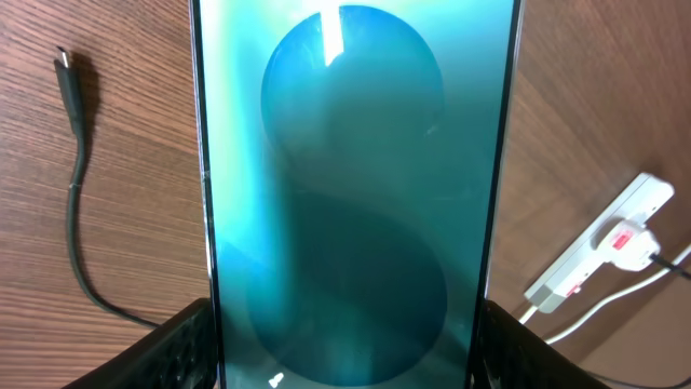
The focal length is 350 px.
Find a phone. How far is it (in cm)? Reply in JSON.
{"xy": [353, 90], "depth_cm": 7.0}
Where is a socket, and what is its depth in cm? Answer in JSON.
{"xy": [649, 192], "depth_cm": 38.7}
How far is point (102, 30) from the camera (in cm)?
15.8
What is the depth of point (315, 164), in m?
0.072
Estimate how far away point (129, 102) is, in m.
0.177
